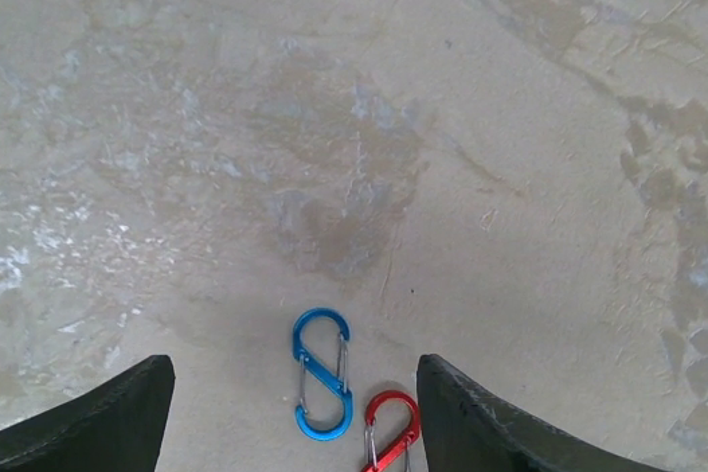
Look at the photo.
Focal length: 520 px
- TCP to the blue clip at [335, 382] along tool axis: 27 mm
- the red clip at [410, 435] depth along approach from the gripper tips: 14 mm
- the blue clip at [335, 382] sideways distance from gripper: Right by 13 mm
